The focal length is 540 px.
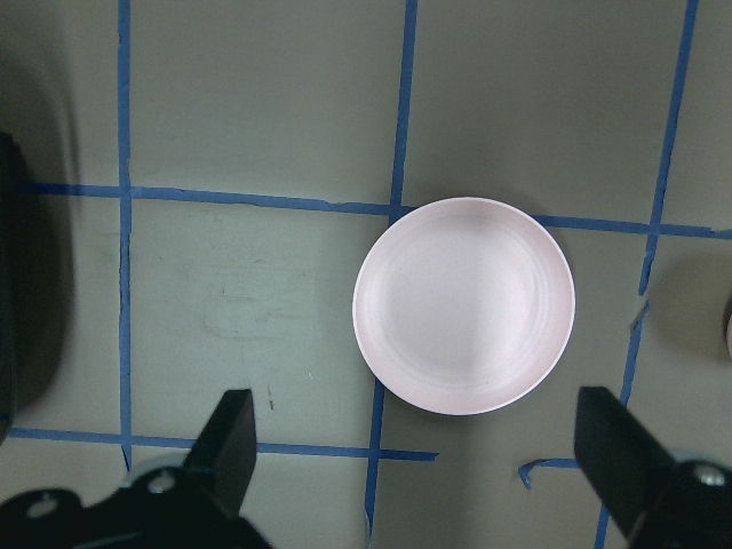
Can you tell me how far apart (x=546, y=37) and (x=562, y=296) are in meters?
0.225

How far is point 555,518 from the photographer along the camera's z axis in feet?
1.779

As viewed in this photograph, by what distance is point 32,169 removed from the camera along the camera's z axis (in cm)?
46.3

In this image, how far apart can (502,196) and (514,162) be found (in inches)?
1.21

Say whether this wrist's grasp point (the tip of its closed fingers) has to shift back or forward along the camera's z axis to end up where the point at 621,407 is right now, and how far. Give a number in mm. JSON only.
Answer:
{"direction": "back", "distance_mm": 29}

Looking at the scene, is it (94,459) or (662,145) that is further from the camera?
(94,459)

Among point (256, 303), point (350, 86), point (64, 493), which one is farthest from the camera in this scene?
point (256, 303)

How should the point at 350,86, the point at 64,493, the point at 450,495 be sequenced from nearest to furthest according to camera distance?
the point at 64,493 → the point at 350,86 → the point at 450,495

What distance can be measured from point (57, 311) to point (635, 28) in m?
0.570

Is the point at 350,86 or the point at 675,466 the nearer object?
the point at 675,466

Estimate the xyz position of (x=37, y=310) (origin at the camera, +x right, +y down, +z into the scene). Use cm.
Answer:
(-30.8, 3.5, 48.7)

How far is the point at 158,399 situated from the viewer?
1.660ft

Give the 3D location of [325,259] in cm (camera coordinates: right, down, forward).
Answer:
(-4.5, -1.2, 48.7)

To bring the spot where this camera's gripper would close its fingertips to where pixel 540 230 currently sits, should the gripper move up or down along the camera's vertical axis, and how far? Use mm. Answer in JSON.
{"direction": "up", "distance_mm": 75}

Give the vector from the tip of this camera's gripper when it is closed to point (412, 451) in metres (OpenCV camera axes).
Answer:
(0.025, 0.137, 0.365)

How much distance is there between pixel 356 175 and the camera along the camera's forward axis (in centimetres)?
47.4

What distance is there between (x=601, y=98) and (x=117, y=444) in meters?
0.549

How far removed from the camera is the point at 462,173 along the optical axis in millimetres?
477

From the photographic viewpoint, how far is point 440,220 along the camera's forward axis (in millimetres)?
471

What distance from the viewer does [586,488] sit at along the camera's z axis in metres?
0.538

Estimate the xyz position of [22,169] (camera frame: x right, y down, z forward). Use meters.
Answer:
(-0.307, -0.089, 0.463)

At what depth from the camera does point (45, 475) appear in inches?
20.31

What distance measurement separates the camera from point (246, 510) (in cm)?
53.0

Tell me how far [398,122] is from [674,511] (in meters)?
0.417

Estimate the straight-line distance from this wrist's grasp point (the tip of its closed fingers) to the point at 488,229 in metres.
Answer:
0.339

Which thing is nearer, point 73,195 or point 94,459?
point 73,195

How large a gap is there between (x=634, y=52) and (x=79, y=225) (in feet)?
1.671
